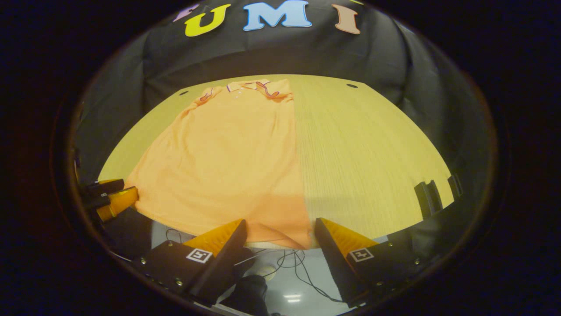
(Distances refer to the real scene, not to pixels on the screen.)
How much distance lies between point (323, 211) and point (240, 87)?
0.505 m

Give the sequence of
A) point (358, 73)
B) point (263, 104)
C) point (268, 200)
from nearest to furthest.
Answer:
point (268, 200) < point (263, 104) < point (358, 73)

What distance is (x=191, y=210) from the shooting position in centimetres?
15.0

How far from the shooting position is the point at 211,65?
1.746ft

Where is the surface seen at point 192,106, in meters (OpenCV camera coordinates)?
(-0.268, -0.188, 0.332)

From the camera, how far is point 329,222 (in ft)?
0.421

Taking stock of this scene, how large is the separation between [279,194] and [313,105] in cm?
27.8

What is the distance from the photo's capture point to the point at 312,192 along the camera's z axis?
0.172m

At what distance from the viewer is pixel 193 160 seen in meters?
0.206

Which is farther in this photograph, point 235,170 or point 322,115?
point 322,115

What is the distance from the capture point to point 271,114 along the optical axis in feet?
0.963

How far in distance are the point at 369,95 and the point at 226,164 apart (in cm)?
58.1

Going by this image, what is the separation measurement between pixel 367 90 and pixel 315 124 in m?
0.468

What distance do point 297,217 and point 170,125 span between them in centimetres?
39.0

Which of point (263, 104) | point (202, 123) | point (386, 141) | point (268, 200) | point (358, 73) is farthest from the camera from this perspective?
point (358, 73)

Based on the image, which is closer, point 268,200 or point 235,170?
point 268,200

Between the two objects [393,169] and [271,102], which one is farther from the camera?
[271,102]

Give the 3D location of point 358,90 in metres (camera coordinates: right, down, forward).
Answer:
(0.326, -0.337, 0.450)

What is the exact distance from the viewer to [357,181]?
18.0 cm

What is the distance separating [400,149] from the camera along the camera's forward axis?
22.3 cm

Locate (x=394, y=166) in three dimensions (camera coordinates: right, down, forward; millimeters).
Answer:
(208, 9, 196)

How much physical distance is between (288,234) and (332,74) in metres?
0.819

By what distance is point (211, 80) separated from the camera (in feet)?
2.015
